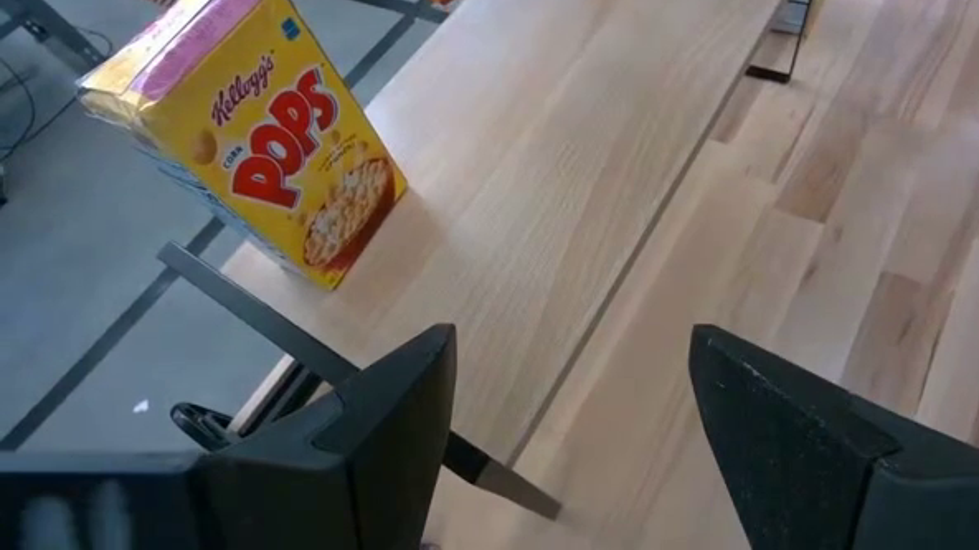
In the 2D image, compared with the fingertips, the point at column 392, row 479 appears lower.
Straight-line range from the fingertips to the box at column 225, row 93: 0.165 m.
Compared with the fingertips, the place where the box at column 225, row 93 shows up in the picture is higher.
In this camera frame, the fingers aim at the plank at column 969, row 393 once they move down.
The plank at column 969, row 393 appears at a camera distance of 0.321 m.
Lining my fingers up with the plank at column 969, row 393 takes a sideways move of 0.255 m right.
